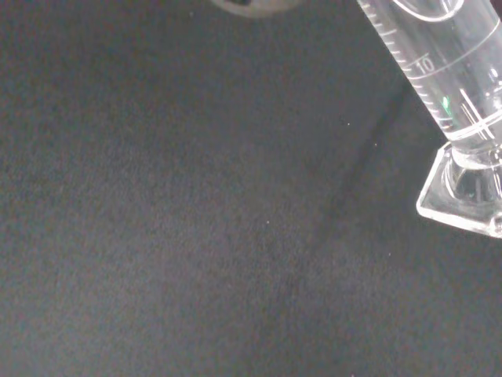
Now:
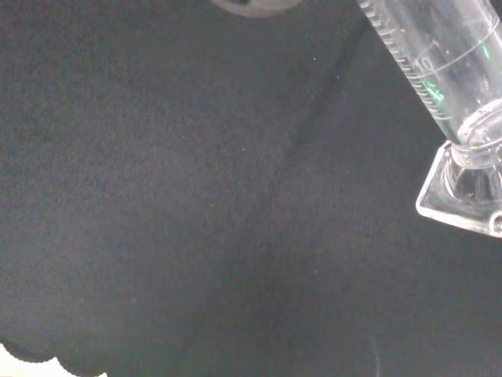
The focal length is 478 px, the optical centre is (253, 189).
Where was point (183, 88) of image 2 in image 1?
[203, 152]
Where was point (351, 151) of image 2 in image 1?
[392, 230]
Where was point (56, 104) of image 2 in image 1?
[69, 165]
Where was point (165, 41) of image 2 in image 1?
[187, 102]
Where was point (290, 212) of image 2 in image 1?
[321, 299]
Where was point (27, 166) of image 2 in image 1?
[31, 232]
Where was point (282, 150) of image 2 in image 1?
[312, 225]
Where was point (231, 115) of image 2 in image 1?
[255, 183]
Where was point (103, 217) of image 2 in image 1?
[107, 293]
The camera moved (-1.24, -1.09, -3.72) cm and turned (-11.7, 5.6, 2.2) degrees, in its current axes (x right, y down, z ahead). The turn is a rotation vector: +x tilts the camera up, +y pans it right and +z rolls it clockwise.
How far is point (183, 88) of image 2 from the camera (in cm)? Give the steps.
In image 1: (203, 152)
Lens distortion: small
With the camera's turn undone = (203, 152) rotated by (11.7, -5.6, -2.2) degrees = (149, 52)
Shift in y = 52 − 88 = -36 px
Pixels from centre = 52 − 189 = -137 px
Depth = (focal length × move down − pixels from centre × move ahead) ÷ shift = (478 × (-1.09) − (-137) × (-3.72)) ÷ (-36) = (-521.02 − 509.64) ÷ (-36) = -1030.66 ÷ (-36) = 28.6 cm
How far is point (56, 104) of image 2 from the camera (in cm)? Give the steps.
In image 1: (69, 165)
Lens distortion: small
With the camera's turn undone = (69, 165) rotated by (11.7, -5.6, -2.2) degrees = (3, 70)
Shift in x = 3 − 56 = -53 px
Pixels from centre = 3 − 253 = -250 px
Depth = (focal length × move right − pixels from centre × move ahead) ÷ shift = (478 × (-1.24) − (-250) × (-3.72)) ÷ (-53) = (-592.72 − 930) ÷ (-53) = -1522.72 ÷ (-53) = 28.7 cm
